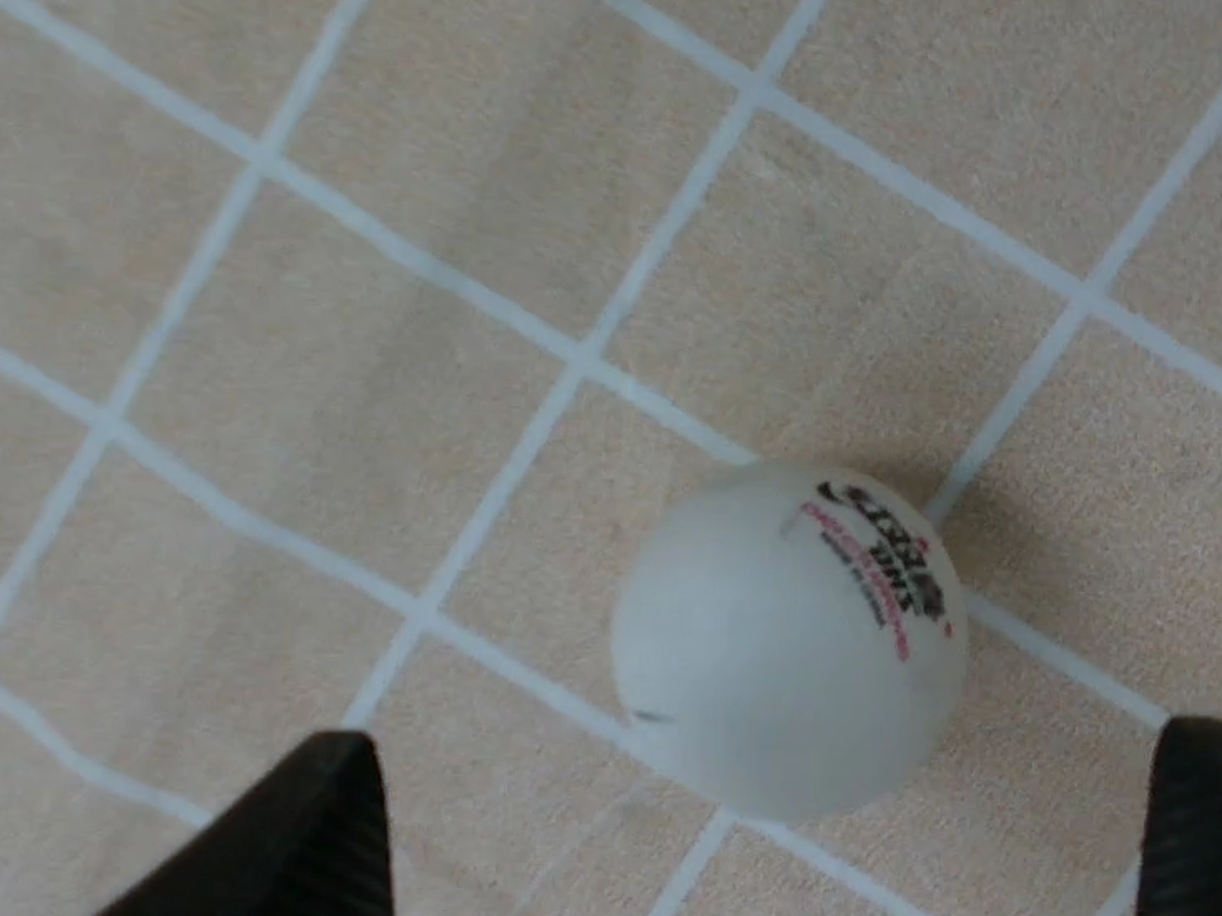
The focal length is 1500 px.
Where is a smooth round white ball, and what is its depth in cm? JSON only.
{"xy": [792, 602], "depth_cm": 15.4}
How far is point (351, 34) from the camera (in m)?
0.18
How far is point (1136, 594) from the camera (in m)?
0.19
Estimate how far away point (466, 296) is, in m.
0.19
